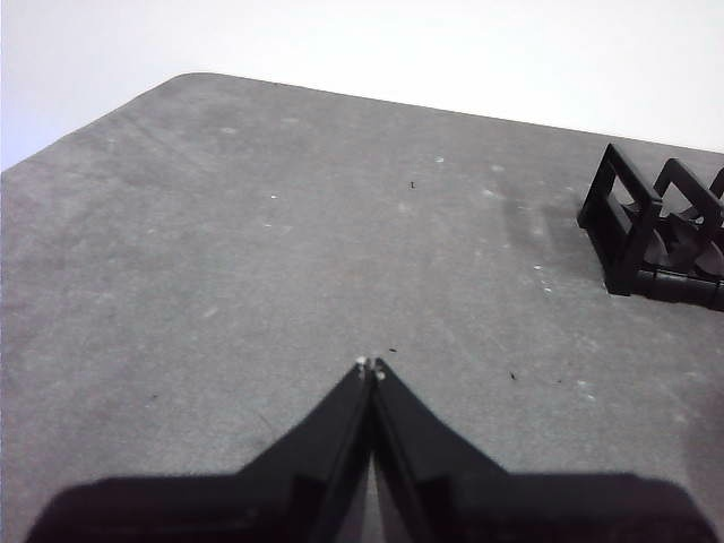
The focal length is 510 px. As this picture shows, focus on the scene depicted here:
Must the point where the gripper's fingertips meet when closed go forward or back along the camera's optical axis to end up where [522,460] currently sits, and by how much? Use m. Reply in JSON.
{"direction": "forward", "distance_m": 0.123}

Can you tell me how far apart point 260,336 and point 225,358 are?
0.026m

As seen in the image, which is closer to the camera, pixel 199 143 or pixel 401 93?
pixel 199 143

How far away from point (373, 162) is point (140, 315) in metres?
0.308

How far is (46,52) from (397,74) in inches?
19.69

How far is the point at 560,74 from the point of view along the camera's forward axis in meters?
0.705

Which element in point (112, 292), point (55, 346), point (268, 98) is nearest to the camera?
point (55, 346)

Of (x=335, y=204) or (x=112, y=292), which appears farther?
(x=335, y=204)

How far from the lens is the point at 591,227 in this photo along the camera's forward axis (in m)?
0.466

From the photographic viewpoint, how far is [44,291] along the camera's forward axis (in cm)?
31.6

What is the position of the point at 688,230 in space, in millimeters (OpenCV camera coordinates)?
(271, -36, 439)

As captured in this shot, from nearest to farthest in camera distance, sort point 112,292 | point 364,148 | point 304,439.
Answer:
point 304,439 → point 112,292 → point 364,148

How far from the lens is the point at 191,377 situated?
273 mm

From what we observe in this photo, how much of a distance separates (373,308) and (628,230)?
20.7 centimetres

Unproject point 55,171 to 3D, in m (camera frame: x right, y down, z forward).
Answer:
(-0.272, -0.087, 0.446)

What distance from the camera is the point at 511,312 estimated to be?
0.354 meters

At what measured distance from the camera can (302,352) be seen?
0.299 metres

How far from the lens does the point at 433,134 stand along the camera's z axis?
0.641 metres

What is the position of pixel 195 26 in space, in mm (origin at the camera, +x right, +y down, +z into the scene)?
(-241, -339, 712)

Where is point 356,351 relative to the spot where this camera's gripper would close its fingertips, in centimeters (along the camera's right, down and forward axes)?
(-0.8, 2.0, 17.2)

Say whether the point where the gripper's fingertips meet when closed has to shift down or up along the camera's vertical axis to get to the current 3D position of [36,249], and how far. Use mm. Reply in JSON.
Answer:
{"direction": "up", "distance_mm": 42}

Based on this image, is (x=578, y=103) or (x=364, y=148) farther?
(x=578, y=103)

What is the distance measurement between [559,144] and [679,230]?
0.250 m

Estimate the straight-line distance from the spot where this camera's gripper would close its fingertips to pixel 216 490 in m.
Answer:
0.079

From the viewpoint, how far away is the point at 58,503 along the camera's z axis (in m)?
0.054

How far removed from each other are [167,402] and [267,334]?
6.9 centimetres

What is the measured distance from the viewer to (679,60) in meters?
0.682
